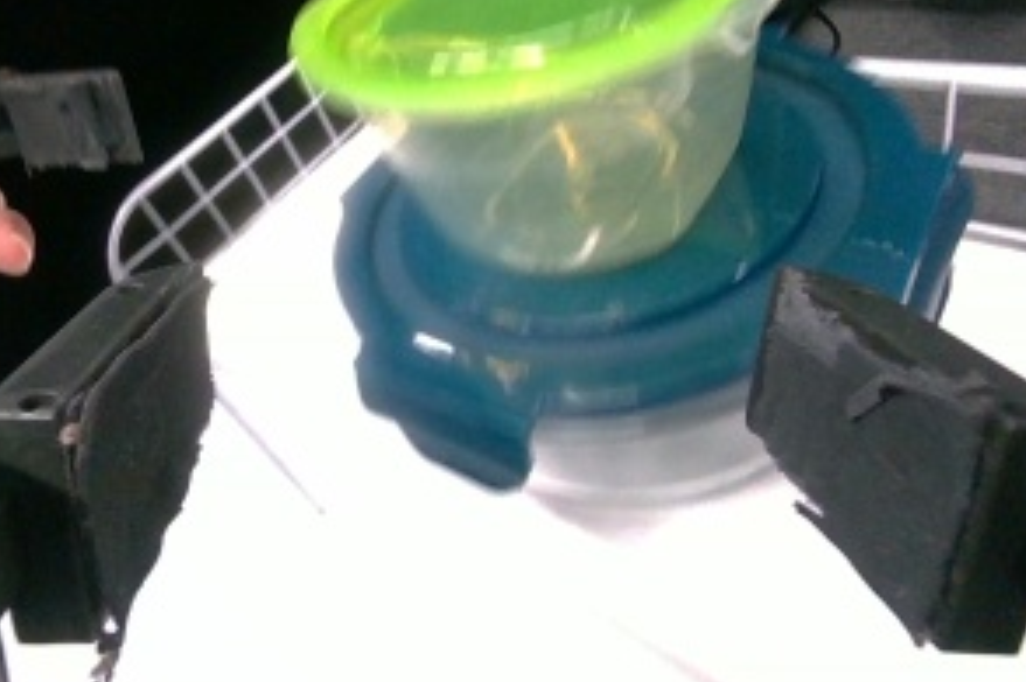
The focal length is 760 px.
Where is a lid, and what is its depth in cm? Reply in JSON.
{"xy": [495, 351], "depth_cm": 17.1}
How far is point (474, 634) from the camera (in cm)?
39.3
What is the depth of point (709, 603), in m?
0.184
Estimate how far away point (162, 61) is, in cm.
118.8
